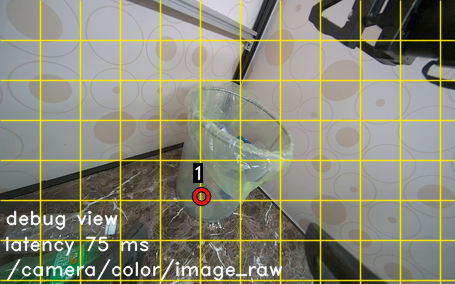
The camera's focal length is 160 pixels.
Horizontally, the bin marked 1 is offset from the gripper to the left.
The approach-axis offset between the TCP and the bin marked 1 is 24cm.
